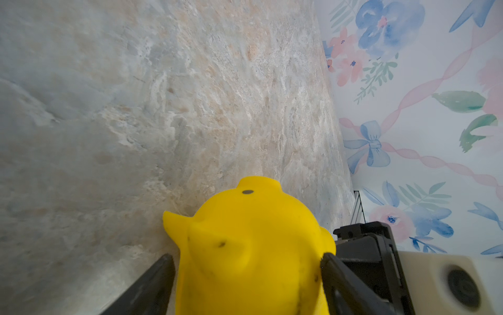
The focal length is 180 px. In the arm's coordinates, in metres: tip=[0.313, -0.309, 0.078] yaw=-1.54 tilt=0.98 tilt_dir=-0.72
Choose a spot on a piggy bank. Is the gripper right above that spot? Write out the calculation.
Piggy bank: pixel (254, 242)
Spot straight below the gripper: (247, 260)
Offset right in the picture ≈ -0.004 m
Offset up in the picture ≈ 0.010 m
Picture right, in the arm's axes = (cos(yaw), sin(yaw)) = (cos(-1.54), sin(-1.54)) = (0.031, -1.000)
Picture up, in the arm's axes = (-sin(yaw), cos(yaw)) = (1.000, 0.031)
Move = offset right · picture right + offset up · picture up = -0.004 · (0.031, -1.000) + 0.010 · (1.000, 0.031) = (0.010, 0.004) m
Target = tip + move = (0.313, -0.309) + (0.010, 0.004) = (0.323, -0.305) m
Length of the move = √(0.010² + 0.004²) = 0.011 m
Lined up (within 0.02 m)? 0.011 < 0.02, so yes
